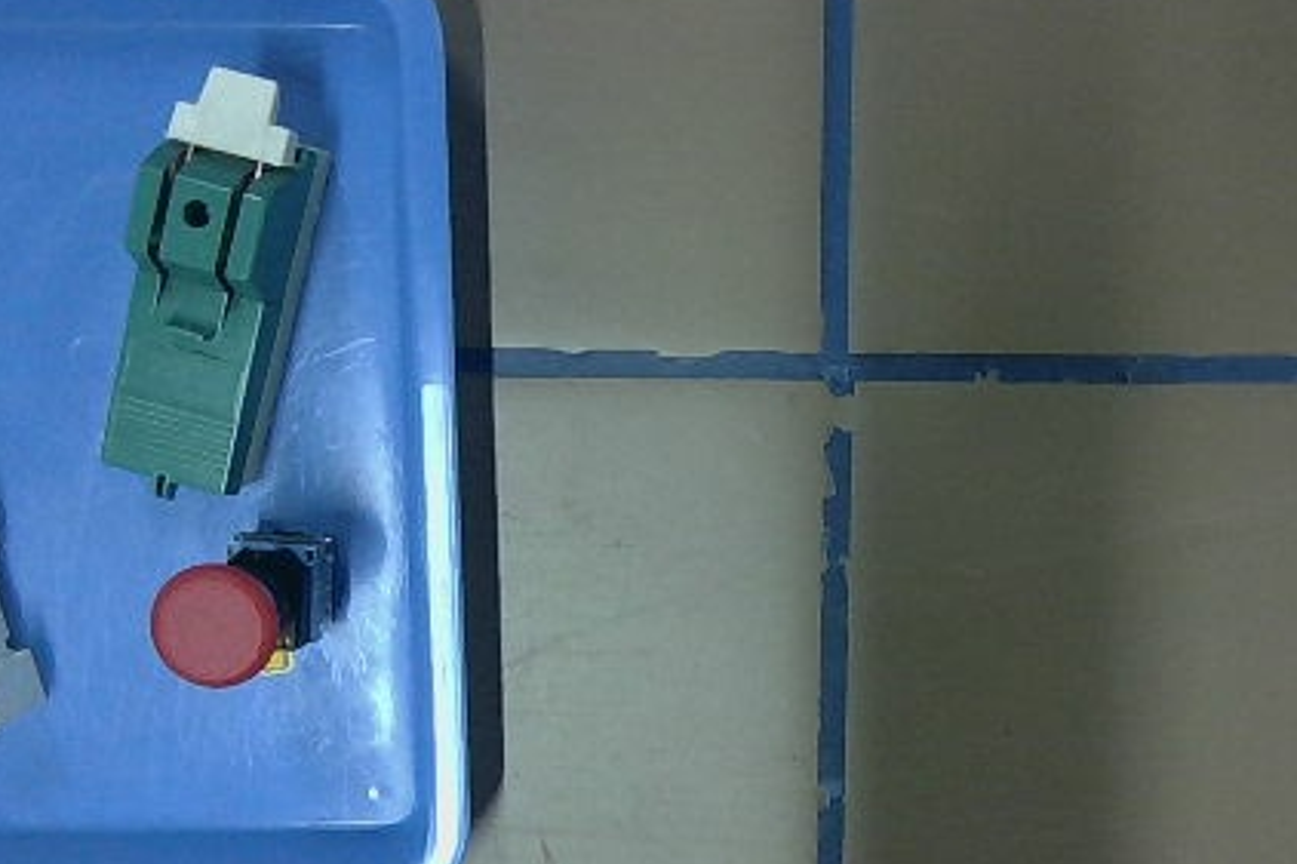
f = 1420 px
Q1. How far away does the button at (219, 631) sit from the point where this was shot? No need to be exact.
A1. ~43 centimetres.

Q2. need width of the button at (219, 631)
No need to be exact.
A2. ~4 centimetres.

